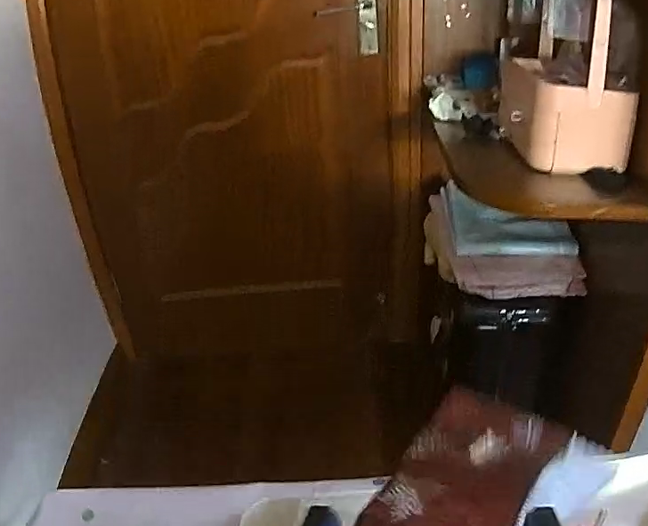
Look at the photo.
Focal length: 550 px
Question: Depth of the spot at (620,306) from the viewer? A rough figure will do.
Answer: Around 86cm

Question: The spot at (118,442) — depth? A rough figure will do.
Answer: Around 136cm

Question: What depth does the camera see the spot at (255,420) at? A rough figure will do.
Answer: Around 138cm

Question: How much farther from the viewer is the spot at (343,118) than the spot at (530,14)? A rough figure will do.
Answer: Around 47cm

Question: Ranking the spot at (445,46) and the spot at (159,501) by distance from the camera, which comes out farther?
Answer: The spot at (445,46)

